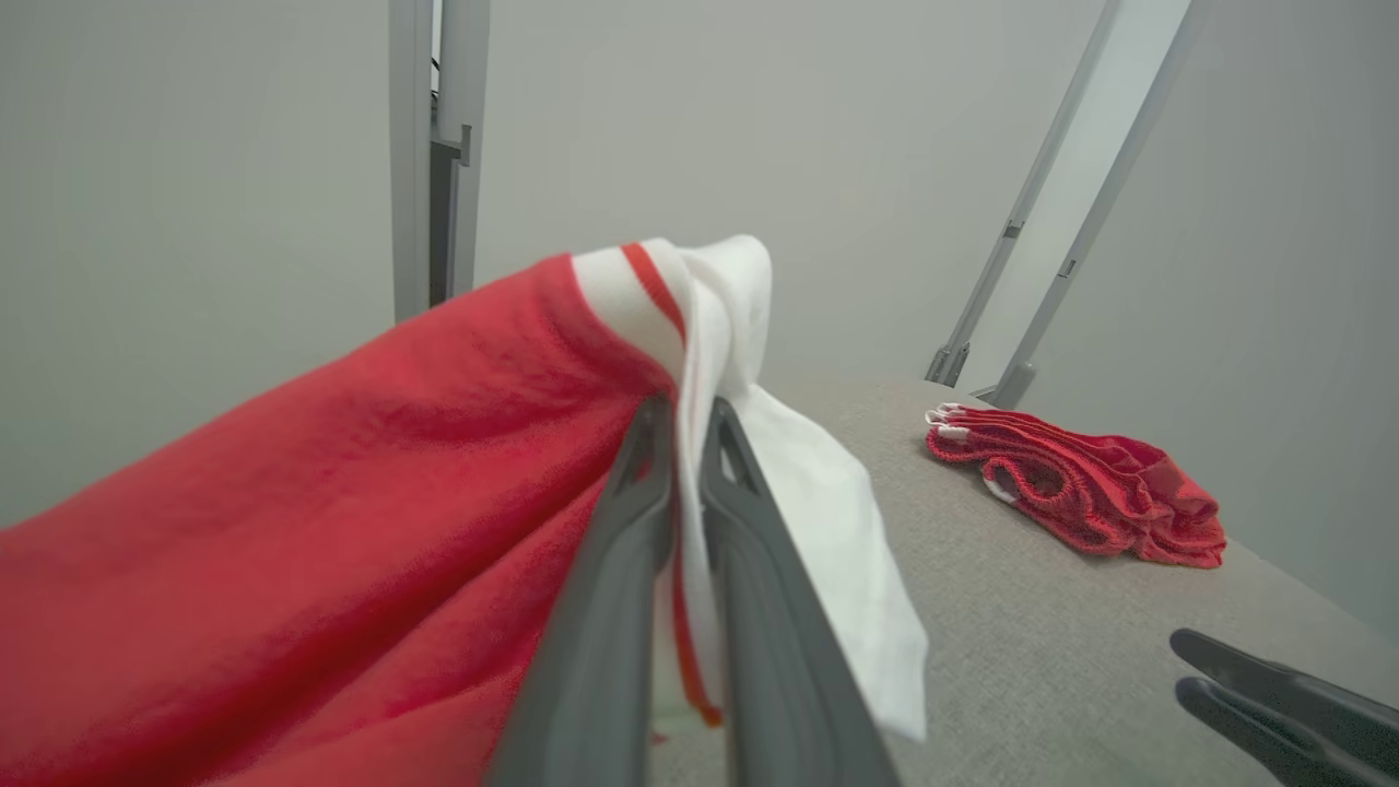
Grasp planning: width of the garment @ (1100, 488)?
2.7 in
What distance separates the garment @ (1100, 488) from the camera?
12.7 in
